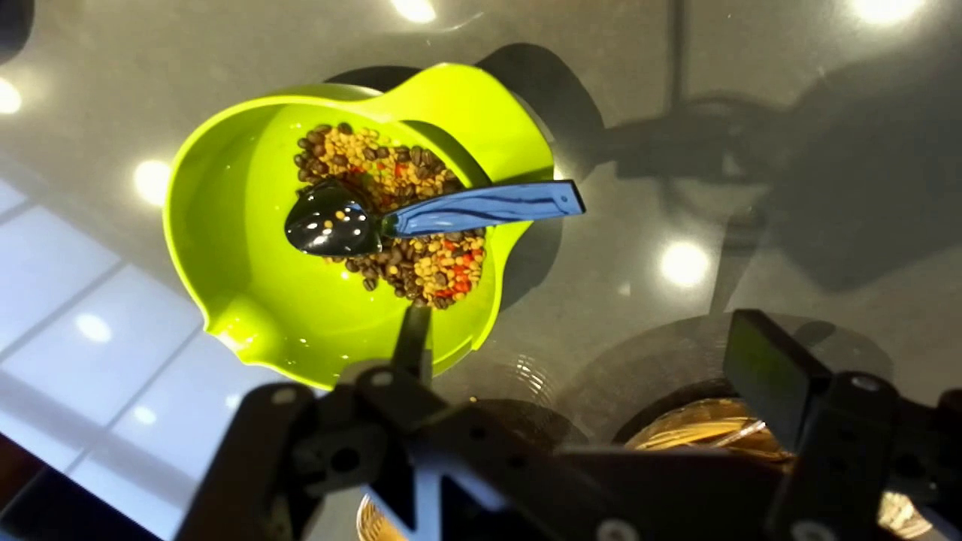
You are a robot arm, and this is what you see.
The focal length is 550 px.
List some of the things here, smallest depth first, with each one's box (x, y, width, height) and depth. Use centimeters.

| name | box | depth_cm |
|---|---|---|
| black spoon blue handle | [384, 180, 201, 57] | 24.8 |
| green plastic bowl | [164, 65, 389, 323] | 37.9 |

